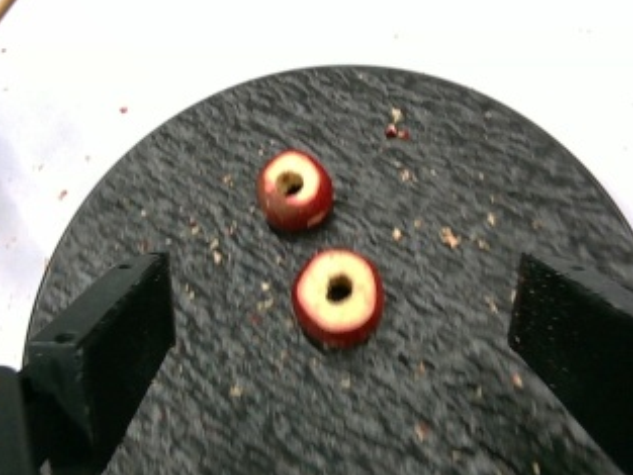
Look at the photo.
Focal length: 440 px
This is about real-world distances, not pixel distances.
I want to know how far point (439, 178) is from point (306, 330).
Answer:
around 7.6 cm
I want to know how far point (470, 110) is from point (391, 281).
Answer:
around 7.4 cm
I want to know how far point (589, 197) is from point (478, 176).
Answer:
around 3.6 cm
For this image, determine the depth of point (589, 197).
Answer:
around 15.0 cm
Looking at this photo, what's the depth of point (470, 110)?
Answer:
around 17.1 cm
